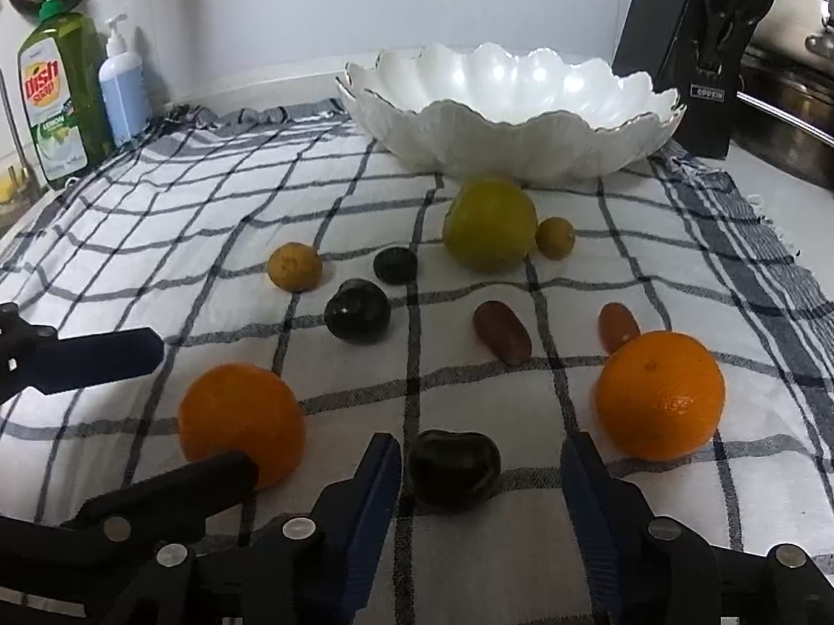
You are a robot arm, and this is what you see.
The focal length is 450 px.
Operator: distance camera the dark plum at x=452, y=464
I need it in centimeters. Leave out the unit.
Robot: 12.7
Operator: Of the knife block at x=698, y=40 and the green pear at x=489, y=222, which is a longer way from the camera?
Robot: knife block
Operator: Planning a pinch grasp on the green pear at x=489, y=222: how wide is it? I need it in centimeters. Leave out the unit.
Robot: 4.5
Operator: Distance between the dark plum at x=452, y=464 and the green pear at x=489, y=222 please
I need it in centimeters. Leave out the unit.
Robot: 11.9
